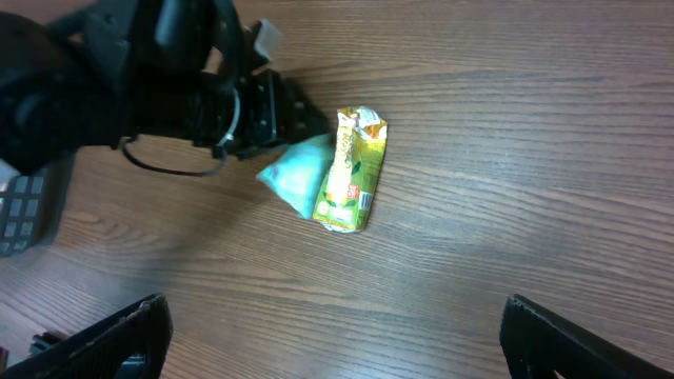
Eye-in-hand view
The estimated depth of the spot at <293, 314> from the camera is 423 mm.
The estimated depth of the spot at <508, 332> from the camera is 92 mm.
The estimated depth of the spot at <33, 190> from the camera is 530 mm.
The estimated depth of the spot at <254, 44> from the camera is 321 mm.
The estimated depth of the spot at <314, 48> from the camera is 454 mm.
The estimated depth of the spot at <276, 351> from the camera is 424 mm.
